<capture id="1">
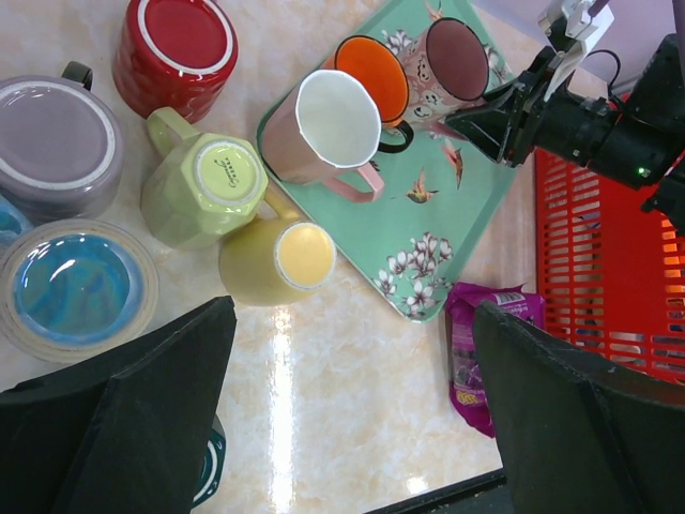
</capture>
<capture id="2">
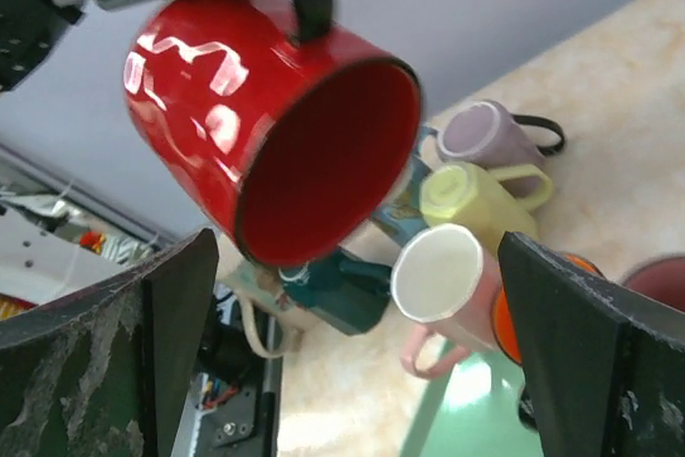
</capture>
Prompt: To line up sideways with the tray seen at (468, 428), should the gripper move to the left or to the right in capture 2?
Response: Right

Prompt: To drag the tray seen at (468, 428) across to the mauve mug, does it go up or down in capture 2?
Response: Up

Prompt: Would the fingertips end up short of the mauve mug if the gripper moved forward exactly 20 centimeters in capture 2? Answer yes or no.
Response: Yes

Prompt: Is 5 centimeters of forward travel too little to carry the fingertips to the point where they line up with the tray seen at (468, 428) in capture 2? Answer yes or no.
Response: No

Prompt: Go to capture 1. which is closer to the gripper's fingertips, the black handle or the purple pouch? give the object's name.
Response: The black handle

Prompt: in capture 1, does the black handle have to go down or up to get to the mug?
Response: Down

